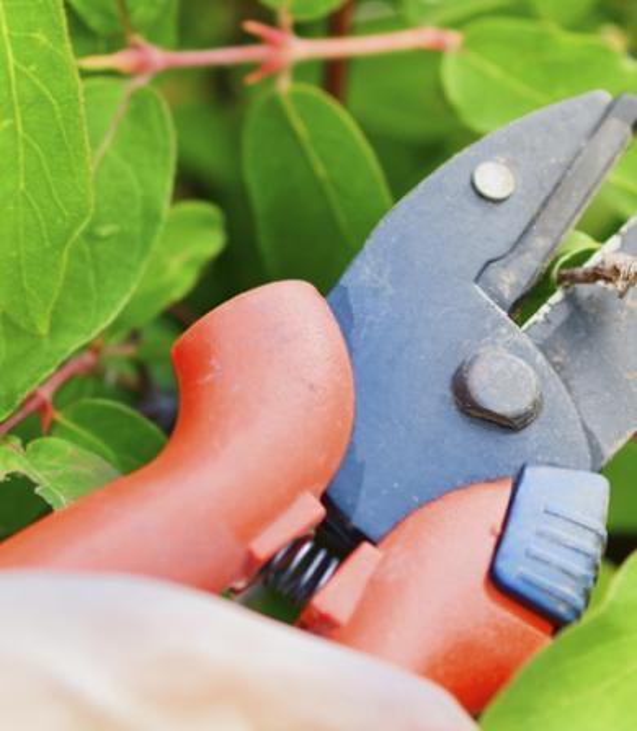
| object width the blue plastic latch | 1.4 centimeters |
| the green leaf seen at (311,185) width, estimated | 2.4 centimeters |
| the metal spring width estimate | 1.0 centimeters |
